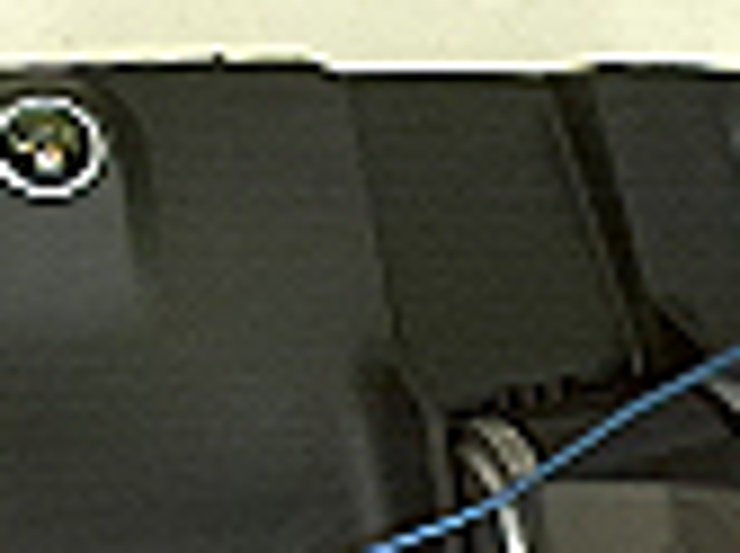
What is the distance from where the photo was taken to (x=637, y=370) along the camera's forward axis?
1.834ft

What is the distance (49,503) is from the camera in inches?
17.08

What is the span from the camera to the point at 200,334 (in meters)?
0.467

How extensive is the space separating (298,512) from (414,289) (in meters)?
0.158

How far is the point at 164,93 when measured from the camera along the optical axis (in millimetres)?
491

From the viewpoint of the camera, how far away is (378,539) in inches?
17.97

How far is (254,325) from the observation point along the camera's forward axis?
1.551 feet

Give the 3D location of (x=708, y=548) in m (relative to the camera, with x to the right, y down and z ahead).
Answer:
(0.128, 0.104, 0.296)

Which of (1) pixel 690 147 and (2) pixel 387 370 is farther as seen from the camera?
(1) pixel 690 147

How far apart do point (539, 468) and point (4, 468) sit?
0.260m

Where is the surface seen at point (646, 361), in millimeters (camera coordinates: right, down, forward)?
(195, 61, 555)

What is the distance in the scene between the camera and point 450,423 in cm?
44.4

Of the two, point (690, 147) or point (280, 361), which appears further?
point (690, 147)

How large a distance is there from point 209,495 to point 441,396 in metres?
0.148

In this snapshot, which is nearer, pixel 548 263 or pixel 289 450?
pixel 289 450

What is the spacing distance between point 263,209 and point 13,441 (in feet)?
0.564

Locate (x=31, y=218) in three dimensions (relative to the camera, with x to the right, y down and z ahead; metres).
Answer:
(-0.173, -0.031, 0.459)

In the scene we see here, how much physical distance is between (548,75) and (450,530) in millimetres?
368

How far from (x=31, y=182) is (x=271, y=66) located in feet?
0.487

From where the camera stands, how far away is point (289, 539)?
17.53 inches

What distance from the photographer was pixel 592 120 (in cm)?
58.8
